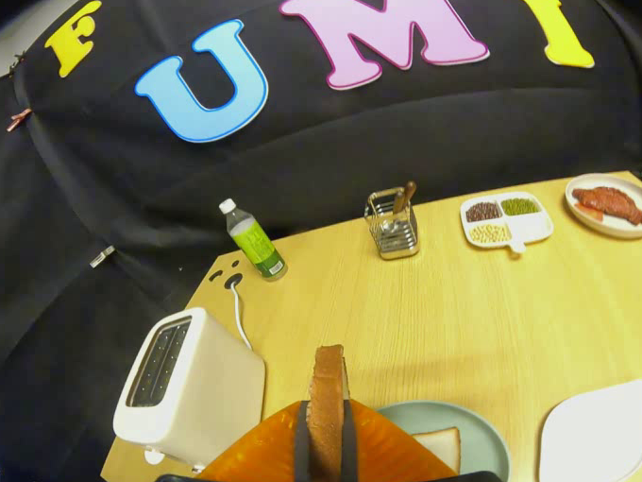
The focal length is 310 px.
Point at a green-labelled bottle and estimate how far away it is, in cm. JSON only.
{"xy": [254, 241], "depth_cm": 59.9}
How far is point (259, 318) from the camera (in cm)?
56.0
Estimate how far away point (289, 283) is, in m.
0.609
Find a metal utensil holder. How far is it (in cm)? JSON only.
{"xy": [391, 224], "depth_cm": 50.1}
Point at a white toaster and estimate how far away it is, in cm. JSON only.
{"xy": [187, 387], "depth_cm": 27.5}
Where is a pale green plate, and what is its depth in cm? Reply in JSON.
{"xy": [487, 437], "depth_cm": 24.4}
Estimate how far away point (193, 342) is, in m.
0.312
